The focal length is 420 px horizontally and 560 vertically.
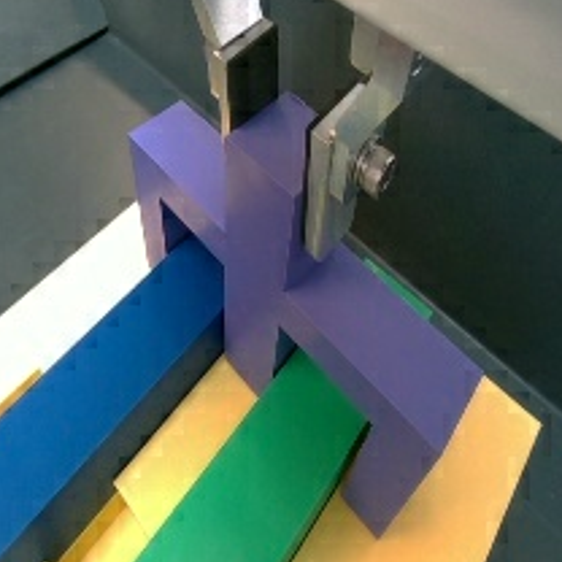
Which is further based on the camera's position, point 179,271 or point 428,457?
point 179,271

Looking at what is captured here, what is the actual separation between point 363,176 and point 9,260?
28.7 centimetres

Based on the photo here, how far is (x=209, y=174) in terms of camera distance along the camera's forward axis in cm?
18.1

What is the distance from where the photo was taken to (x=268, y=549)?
147 millimetres

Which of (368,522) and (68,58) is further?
(68,58)

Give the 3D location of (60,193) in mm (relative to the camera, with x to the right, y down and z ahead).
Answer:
(-178, -53, 332)

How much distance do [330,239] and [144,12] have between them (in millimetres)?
346

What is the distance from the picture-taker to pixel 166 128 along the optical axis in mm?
193

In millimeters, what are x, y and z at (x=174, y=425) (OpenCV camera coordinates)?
(-49, 50, 192)

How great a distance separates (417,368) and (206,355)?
0.327 feet

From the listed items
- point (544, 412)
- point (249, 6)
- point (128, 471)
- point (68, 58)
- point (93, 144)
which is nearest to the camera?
point (249, 6)

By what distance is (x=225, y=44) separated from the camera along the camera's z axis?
5.11 inches

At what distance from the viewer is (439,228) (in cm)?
28.2

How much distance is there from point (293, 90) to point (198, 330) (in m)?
0.193

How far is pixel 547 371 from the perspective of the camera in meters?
0.263

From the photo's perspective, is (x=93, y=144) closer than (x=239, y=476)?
No

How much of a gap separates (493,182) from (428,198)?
40 mm

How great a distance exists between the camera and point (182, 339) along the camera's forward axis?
18.5cm

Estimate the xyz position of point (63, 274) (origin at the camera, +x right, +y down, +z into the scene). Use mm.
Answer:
(-122, -3, 230)

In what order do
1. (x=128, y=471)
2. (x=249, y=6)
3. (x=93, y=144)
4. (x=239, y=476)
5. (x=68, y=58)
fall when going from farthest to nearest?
1. (x=68, y=58)
2. (x=93, y=144)
3. (x=128, y=471)
4. (x=239, y=476)
5. (x=249, y=6)

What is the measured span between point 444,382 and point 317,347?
0.043 metres

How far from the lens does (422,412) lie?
13.6cm

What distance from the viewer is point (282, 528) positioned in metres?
0.150
